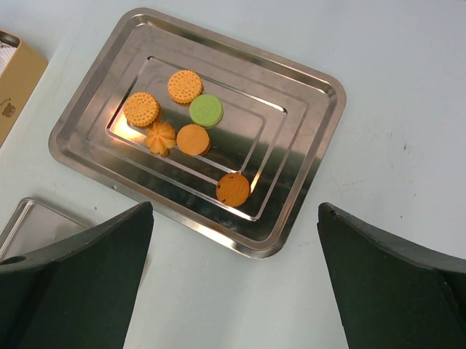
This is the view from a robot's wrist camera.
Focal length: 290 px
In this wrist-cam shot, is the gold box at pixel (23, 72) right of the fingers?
no
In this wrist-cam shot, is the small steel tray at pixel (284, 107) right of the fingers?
yes
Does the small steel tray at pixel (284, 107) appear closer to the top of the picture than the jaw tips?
Yes.
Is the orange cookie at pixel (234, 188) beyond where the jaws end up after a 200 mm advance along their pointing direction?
no
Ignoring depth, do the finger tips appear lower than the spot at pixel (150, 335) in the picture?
No.
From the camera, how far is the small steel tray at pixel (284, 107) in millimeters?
Its depth is about 383 mm.
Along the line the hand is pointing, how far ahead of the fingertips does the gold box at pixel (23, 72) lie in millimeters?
The gold box at pixel (23, 72): 281 mm.
